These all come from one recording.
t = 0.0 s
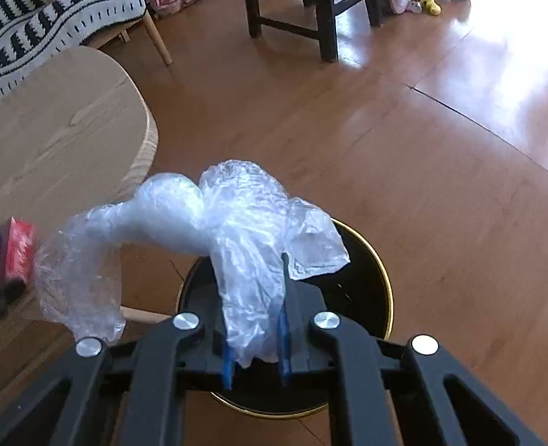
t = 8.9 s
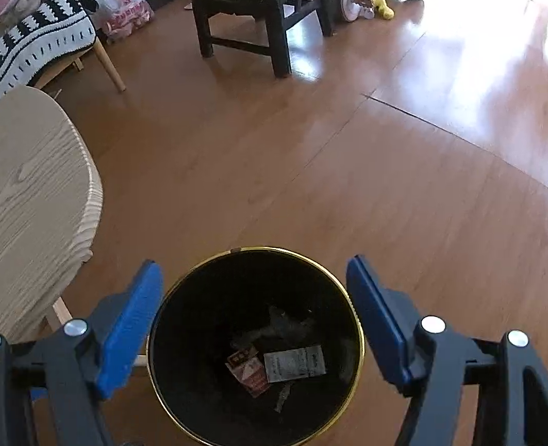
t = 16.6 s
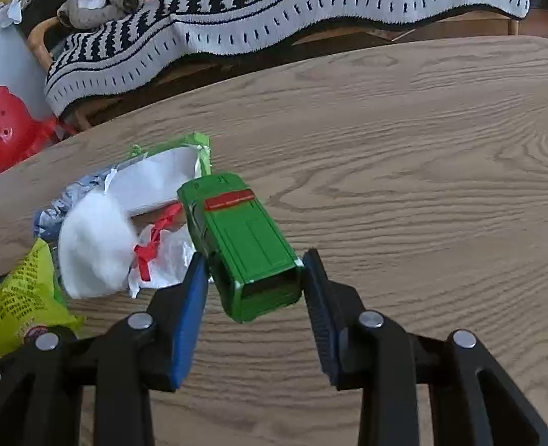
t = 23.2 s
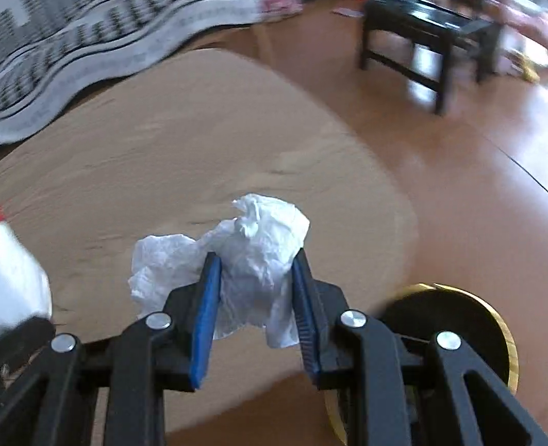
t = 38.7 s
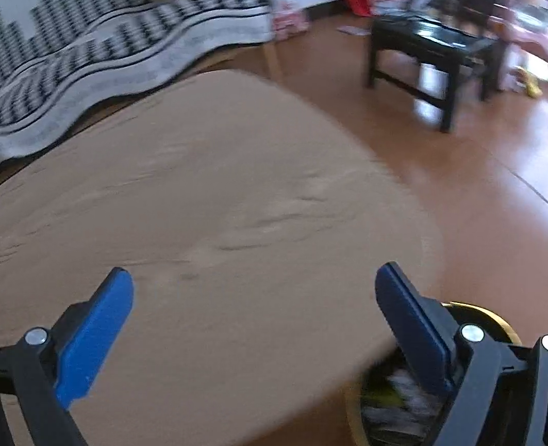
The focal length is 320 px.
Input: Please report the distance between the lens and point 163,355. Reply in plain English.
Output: Measured from the camera, point 163,355 is 223 millimetres away.
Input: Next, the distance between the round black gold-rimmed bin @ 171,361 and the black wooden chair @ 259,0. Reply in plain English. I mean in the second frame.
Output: Measured in 3D, the distance from the round black gold-rimmed bin @ 171,361 to the black wooden chair @ 259,0 is 931 millimetres.
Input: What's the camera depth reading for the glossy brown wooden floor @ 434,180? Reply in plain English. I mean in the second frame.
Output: The camera is separated from the glossy brown wooden floor @ 434,180 by 670 millimetres.
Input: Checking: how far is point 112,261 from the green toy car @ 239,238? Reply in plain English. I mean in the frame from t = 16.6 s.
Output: The actual distance between point 112,261 and the green toy car @ 239,238 is close to 135 millimetres.
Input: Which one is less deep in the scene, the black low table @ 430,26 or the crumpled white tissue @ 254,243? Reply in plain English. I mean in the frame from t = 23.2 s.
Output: Looking at the black low table @ 430,26 and the crumpled white tissue @ 254,243, what sits nearer the lens is the crumpled white tissue.
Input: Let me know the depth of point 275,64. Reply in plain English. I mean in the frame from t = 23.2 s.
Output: The camera's distance to point 275,64 comes out to 1254 millimetres.
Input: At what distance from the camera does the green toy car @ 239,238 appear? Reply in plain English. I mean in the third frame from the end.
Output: The distance between the lens and the green toy car @ 239,238 is 119 millimetres.
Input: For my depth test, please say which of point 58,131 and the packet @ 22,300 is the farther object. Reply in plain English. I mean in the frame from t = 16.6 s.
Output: Comparing point 58,131 with the packet @ 22,300, the object at greater depth is point 58,131.
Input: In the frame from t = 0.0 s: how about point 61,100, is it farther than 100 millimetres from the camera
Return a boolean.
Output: True
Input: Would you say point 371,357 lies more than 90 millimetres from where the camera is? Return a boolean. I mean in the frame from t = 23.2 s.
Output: False
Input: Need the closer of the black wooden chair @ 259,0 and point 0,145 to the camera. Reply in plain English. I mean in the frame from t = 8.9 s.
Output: Between the black wooden chair @ 259,0 and point 0,145, the one that comes first in depth is point 0,145.
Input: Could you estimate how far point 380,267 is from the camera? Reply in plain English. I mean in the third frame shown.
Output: The estimated depth of point 380,267 from the camera is 186 millimetres.
